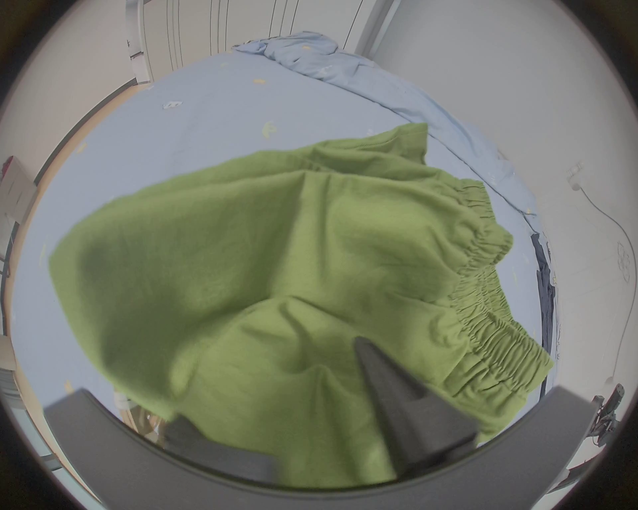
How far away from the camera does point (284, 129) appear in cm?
21.5

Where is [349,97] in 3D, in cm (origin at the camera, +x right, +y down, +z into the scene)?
(7.3, -37.5, 31.5)

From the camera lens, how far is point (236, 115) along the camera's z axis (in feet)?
0.683

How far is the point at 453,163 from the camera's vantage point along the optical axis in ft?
1.106

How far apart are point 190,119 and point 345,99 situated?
0.319 m

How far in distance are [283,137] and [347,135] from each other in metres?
0.107

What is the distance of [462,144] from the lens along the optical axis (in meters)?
0.374

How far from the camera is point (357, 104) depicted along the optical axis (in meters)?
0.308

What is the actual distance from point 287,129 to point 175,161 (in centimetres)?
15.9

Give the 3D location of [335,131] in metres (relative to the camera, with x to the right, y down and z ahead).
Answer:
(0.027, -0.200, 0.240)

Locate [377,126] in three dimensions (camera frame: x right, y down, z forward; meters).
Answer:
(0.119, -0.260, 0.286)

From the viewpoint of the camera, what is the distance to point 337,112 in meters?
0.269

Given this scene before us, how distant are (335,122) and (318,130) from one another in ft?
0.168

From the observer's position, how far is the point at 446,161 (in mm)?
326

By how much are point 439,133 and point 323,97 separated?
13.69 inches

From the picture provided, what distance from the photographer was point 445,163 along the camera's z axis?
1.038 ft

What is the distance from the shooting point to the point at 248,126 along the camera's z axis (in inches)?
8.03
